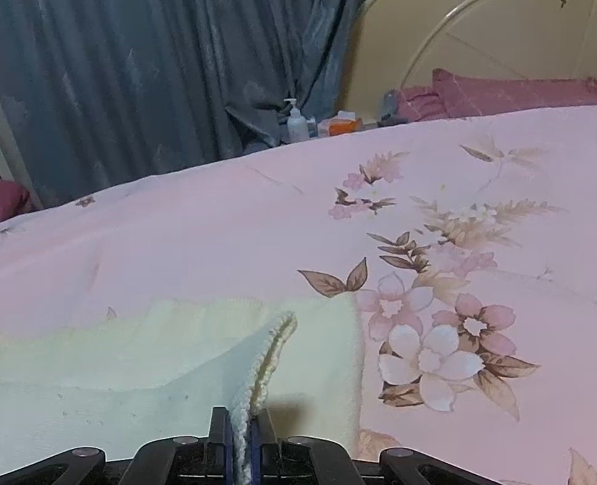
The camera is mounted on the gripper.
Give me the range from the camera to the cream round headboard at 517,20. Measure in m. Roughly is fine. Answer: Roughly 1.4m.
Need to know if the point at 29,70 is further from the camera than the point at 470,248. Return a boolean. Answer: true
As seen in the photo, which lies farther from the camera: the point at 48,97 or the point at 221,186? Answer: I'd go with the point at 48,97.
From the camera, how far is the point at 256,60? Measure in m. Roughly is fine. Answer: Roughly 1.4m from the viewpoint.
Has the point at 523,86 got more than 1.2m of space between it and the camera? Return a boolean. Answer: true
